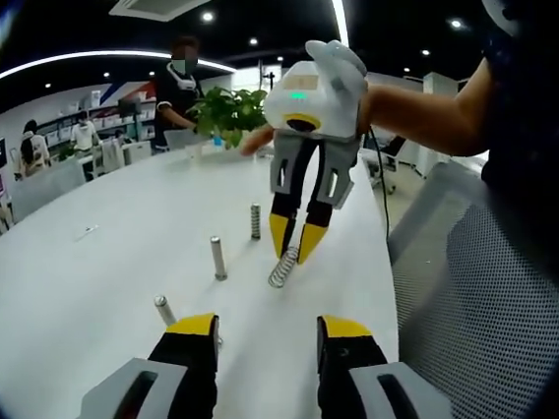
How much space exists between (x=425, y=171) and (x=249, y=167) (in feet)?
15.484

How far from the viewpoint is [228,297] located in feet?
0.698

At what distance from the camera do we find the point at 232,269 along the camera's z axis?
0.256 meters

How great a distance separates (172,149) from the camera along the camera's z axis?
124.4cm

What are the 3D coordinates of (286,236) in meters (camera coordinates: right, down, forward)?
(0.007, 0.027, 0.210)

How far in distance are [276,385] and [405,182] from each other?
451.7 cm

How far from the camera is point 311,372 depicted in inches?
5.31

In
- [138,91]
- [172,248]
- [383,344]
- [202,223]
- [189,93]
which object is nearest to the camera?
[383,344]

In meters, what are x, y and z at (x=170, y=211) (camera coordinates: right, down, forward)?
(-0.231, 0.003, 0.401)

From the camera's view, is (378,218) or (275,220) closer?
(275,220)

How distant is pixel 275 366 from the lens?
14.1 cm

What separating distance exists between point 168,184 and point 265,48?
15.322 ft

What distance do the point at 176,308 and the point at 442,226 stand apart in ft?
1.187

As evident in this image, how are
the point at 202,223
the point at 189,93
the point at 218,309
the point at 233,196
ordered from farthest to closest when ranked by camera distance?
1. the point at 189,93
2. the point at 233,196
3. the point at 202,223
4. the point at 218,309

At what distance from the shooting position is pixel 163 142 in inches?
49.73

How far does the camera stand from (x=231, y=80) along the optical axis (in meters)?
4.595

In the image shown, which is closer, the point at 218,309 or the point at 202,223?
the point at 218,309

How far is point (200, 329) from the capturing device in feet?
0.266

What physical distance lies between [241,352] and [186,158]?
956 mm

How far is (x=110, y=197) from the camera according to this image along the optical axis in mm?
493

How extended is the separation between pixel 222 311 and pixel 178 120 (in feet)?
4.315

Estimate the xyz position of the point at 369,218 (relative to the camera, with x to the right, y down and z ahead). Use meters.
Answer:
(0.183, 0.018, 0.394)

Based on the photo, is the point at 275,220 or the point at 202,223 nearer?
the point at 275,220
